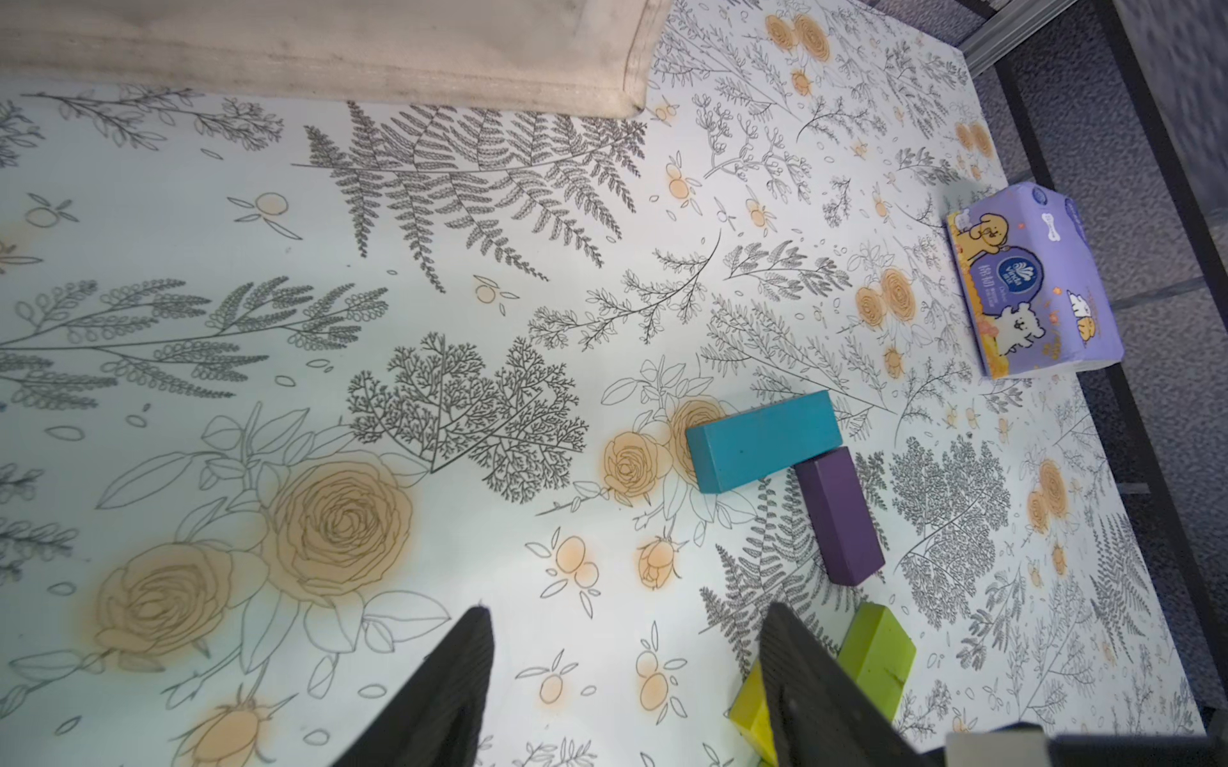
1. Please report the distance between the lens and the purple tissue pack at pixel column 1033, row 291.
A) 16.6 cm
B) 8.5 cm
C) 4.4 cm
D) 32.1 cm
D)
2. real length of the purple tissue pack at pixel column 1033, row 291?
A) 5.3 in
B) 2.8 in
A)
